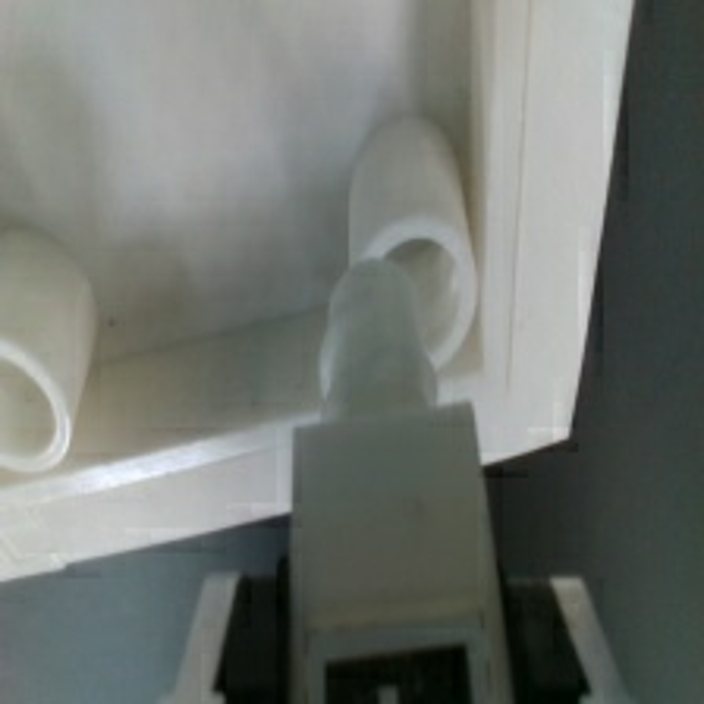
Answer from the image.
[INFO] point <469, 366> depth estimate: 6 inches
[INFO] point <592, 510> range from camera: 9 inches
[INFO] point <95, 520> depth estimate: 6 inches
[INFO] distance from camera to point <463, 372>: 6 inches
[INFO] point-to-point distance point <539, 557>–point <469, 366>: 5 inches
